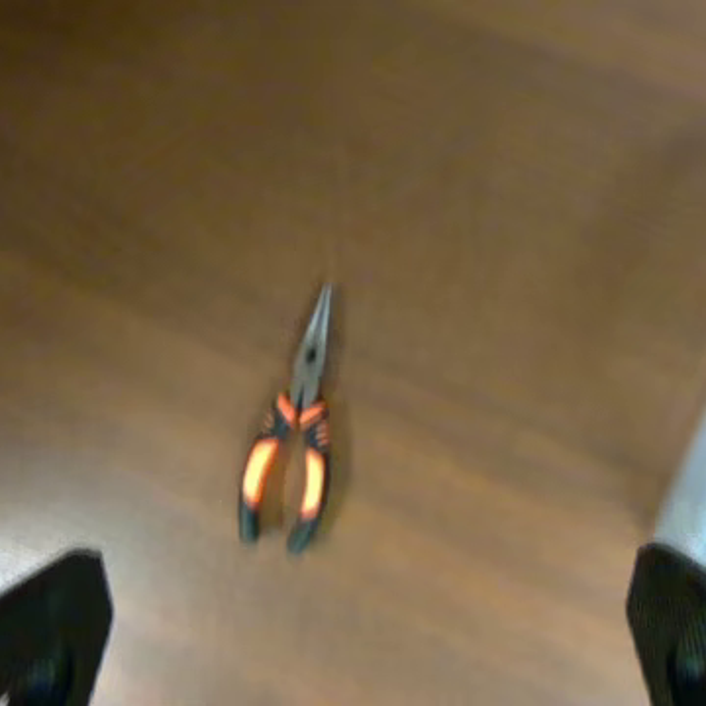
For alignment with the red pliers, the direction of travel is left.
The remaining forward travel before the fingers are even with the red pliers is 272 millimetres.
